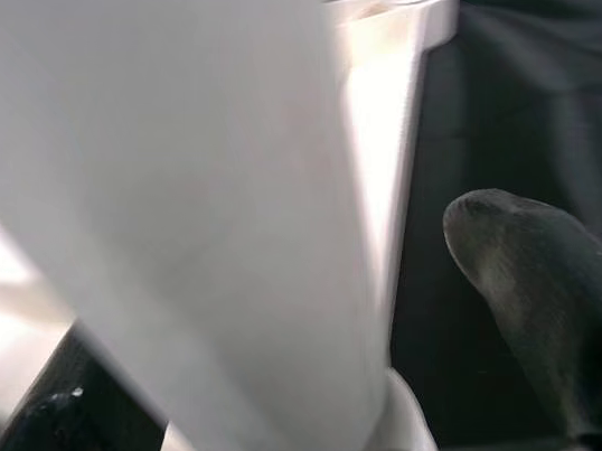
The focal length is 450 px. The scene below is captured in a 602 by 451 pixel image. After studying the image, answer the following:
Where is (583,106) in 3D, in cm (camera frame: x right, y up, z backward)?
(17.2, 7.2, -28.0)

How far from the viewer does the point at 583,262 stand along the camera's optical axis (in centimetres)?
6.8

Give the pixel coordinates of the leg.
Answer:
(180, 170)

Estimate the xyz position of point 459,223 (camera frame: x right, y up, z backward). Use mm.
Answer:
(33, 1, -95)

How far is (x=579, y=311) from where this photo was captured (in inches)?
2.55

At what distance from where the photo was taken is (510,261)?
0.078 meters

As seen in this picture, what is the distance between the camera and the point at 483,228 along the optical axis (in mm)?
87

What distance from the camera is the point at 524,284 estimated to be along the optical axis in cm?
7.4

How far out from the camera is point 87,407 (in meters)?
0.064

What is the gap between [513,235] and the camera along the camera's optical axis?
0.079 meters

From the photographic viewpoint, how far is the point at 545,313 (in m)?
0.070
